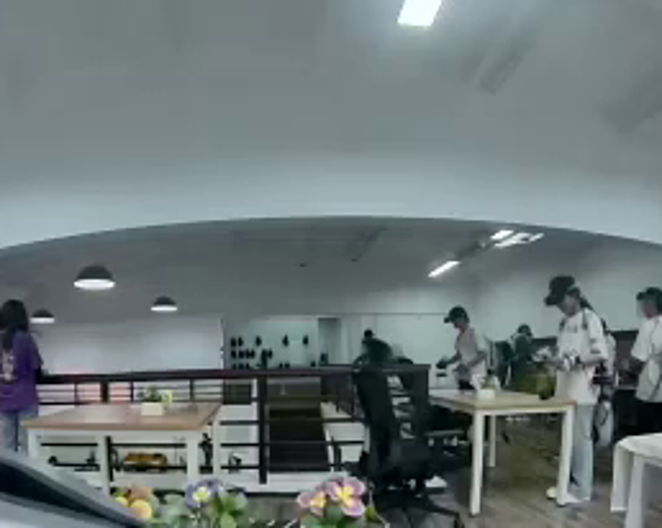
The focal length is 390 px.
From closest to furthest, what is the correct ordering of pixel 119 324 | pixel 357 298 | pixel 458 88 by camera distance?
pixel 458 88, pixel 119 324, pixel 357 298

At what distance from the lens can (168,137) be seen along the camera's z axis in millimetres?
2783

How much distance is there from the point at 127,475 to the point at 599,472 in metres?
4.01

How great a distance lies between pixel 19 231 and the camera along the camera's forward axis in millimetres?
2521

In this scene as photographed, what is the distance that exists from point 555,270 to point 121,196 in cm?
516.3

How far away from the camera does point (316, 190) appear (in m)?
2.95

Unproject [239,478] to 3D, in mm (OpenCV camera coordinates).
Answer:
(-654, 1598, 2555)

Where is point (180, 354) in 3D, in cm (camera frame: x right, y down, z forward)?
(-168.5, 98.2, 407.5)

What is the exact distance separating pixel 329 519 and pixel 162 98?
3.12 m

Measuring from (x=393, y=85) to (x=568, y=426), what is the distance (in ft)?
9.11

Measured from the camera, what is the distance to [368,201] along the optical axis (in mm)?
3010

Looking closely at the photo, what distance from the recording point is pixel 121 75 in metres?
2.74

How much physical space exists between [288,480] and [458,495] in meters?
1.26

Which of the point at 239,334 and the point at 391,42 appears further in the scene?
the point at 239,334

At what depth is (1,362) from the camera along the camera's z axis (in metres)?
2.02

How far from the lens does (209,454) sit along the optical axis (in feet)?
8.41

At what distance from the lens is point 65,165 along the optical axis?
2.63m

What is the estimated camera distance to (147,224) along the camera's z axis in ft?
8.85

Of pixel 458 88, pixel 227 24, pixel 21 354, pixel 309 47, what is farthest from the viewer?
pixel 458 88

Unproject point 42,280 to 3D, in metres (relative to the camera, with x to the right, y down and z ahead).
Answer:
(-3.270, 0.009, 3.760)

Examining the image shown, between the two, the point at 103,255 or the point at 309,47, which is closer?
the point at 309,47

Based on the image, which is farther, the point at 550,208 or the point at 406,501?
the point at 550,208

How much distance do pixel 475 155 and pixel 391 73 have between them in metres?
0.91
